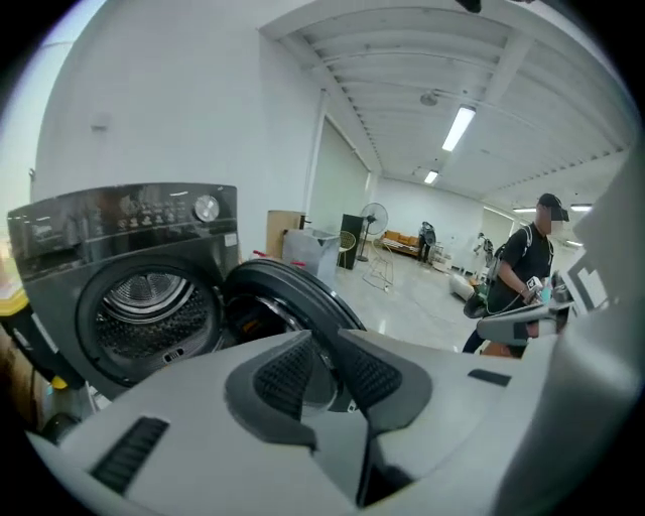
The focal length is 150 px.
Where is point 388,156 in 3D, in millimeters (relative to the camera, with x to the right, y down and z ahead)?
(1814, -2792, 3506)

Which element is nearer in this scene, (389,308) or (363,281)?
(389,308)

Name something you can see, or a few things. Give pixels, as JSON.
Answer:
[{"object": "door", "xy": [293, 295]}, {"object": "drum", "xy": [151, 301]}]

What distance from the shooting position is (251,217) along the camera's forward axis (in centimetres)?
125.0

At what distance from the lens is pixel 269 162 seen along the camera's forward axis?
1.202 meters

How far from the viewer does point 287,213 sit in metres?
1.609

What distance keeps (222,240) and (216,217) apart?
6.5cm

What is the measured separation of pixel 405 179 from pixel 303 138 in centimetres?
470.0

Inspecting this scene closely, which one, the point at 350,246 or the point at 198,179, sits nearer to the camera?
the point at 198,179

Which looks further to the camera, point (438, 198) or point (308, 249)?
point (438, 198)

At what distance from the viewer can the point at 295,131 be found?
4.282ft

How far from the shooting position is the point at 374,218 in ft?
11.654

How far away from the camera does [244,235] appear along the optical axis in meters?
1.240

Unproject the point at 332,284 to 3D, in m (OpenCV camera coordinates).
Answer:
(0.133, 0.355, 2.022)

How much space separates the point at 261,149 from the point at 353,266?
2.431 m

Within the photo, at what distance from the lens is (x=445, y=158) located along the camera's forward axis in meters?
2.449

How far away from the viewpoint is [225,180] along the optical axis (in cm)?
92.3

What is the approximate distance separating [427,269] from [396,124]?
3804 mm
